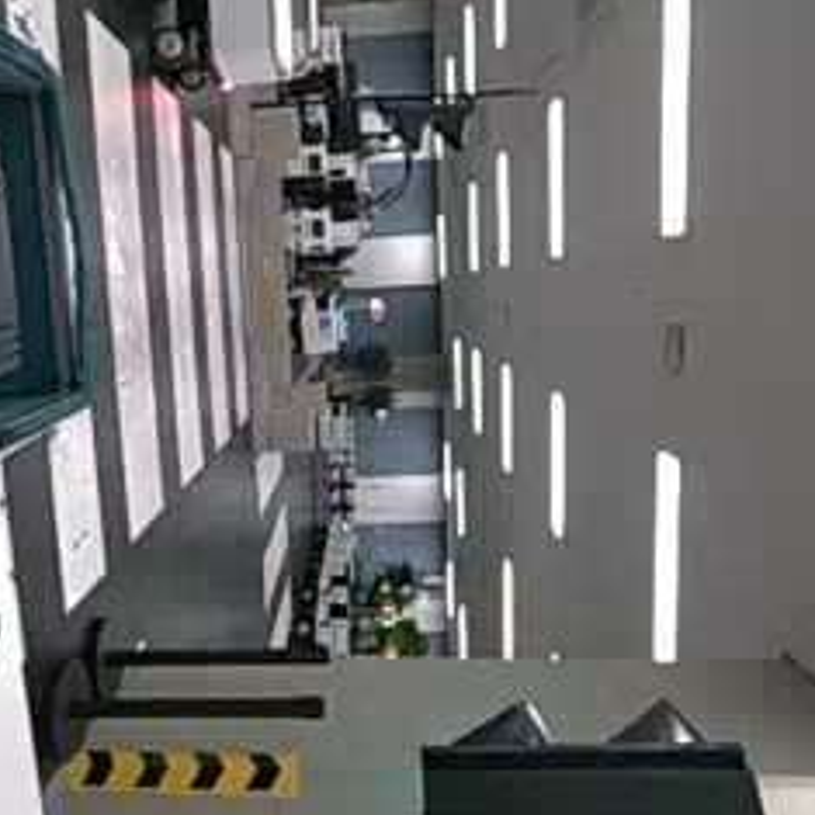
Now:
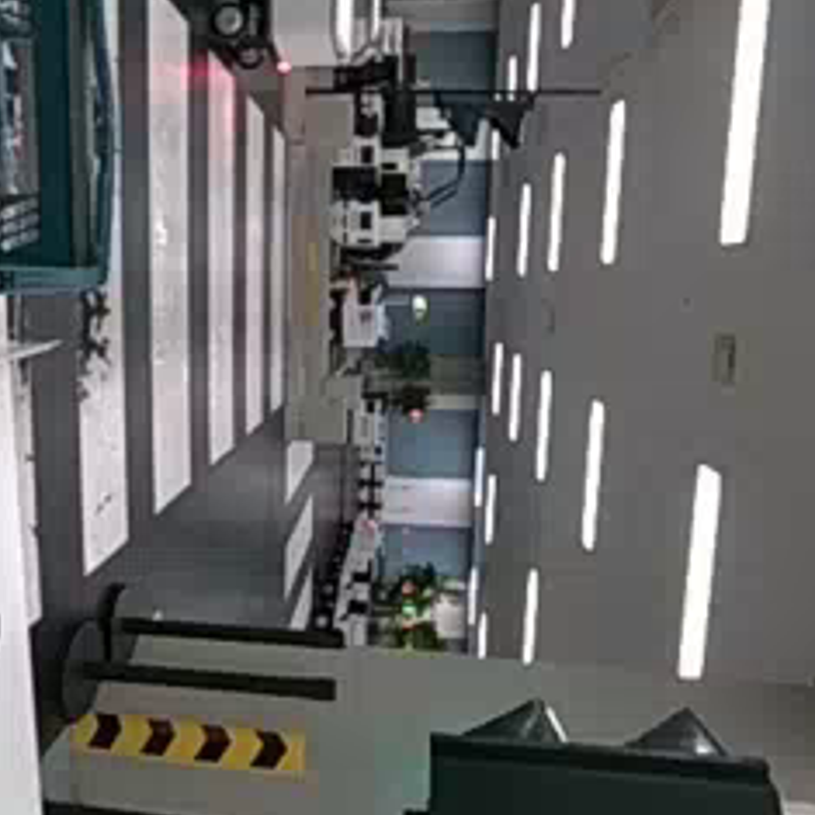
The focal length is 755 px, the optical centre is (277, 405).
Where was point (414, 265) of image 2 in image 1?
[368, 266]
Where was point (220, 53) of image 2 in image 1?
[162, 78]
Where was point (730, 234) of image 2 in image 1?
[670, 226]
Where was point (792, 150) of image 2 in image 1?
[722, 145]
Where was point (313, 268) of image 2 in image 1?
[270, 281]
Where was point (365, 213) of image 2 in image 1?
[317, 220]
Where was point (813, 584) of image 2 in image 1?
[773, 561]
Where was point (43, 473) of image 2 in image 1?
[17, 517]
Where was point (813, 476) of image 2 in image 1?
[765, 458]
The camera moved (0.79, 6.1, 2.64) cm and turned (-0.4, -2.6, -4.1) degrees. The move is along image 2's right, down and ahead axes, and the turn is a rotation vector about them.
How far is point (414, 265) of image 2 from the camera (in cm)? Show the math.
Same point in image 1: (368, 266)
Lens distortion: small
With the camera's turn undone = (368, 266) rotated by (0.4, 2.6, 4.1) degrees = (413, 268)
Disparity in y = 268 − 265 = 3 px, too small to triangulate
Estimated depth ≈ 1300.3 cm
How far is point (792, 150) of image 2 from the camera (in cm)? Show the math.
Same point in image 1: (722, 145)
Lens distortion: small
With the camera's turn undone = (722, 145) rotated by (0.4, 2.6, 4.1) degrees = (789, 166)
Disparity in y = 166 − 150 = 16 px
Pixels from centre = 166 − 405 = -239 px
Depth = (focal length × move down − pixels from centre × move ahead) / disparity = (755 × 6.1 − (-239) × 2.64) / 16 = (4605.5 − (-630.96)) / 16 = 5236.46 / 16 = 327.3 cm
